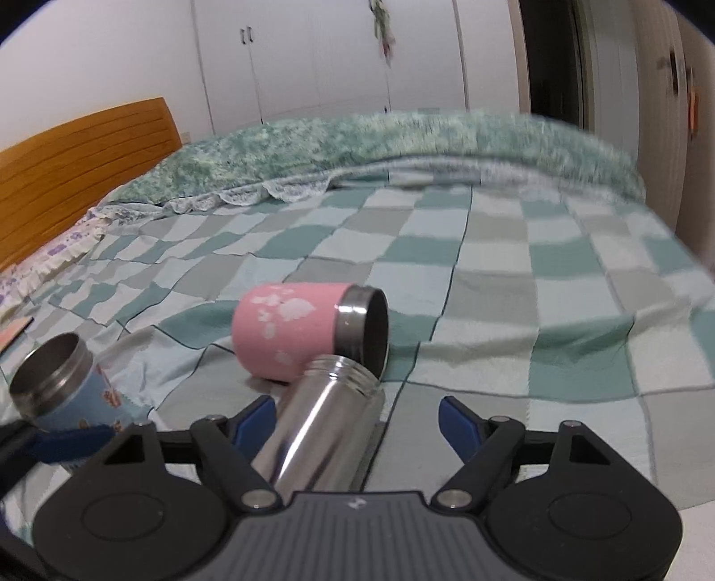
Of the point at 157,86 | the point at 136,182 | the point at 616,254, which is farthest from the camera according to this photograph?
the point at 157,86

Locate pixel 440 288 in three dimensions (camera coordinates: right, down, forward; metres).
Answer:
(0.089, -0.039, 0.351)

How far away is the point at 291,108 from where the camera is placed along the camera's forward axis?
1705 mm

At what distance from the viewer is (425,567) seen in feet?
0.131

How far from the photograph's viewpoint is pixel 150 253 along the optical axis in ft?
2.057

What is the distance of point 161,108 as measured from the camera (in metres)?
1.404

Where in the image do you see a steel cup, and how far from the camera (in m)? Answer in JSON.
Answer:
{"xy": [324, 425], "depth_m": 0.175}

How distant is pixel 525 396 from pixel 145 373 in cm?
35.0

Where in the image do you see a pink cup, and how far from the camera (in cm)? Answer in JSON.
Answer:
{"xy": [295, 331], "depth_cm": 22.3}

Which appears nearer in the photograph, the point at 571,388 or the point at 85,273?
the point at 571,388

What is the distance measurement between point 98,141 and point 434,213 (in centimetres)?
164.8

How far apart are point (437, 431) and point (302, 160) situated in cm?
78.4

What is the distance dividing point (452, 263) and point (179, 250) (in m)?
0.510

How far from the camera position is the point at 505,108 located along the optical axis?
4.449 feet

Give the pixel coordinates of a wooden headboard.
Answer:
[81, 166]

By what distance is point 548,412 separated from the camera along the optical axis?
20.3 cm

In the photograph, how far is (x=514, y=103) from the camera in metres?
1.320

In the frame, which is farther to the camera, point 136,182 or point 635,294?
point 136,182

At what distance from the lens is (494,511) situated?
2.00 inches

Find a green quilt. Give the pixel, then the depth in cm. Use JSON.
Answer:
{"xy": [380, 143], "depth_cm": 69.8}

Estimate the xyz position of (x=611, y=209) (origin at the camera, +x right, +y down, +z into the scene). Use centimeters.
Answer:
(47.2, -21.4, 46.2)

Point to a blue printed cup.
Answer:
(63, 380)
